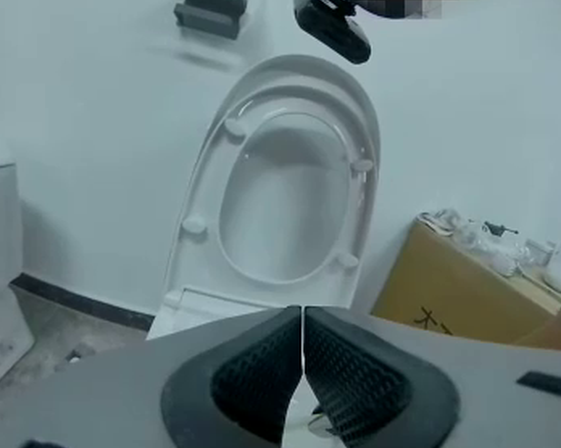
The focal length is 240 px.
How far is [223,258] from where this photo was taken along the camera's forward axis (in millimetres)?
482

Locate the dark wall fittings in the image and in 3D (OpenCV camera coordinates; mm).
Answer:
[211, 8], at (-187, -535, 464)

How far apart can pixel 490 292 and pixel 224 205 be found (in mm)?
705

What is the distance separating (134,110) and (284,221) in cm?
53.7

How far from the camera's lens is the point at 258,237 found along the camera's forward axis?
537 millimetres

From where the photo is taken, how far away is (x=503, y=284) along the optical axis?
1.580 feet

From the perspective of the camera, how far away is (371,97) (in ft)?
2.122

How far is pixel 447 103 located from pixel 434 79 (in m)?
0.104

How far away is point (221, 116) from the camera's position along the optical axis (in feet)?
1.353

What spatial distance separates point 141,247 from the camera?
784 millimetres

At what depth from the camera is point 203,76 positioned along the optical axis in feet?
1.909

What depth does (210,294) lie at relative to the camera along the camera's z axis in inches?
19.72

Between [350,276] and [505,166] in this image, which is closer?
[350,276]

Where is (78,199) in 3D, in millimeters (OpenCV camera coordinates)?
(-675, -62, 689)

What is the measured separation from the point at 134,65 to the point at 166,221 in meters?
0.480

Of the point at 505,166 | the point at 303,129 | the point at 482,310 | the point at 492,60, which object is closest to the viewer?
the point at 303,129

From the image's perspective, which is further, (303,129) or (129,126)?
(129,126)

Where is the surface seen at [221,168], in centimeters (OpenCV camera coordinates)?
(-11.0, -10.1, 43.6)
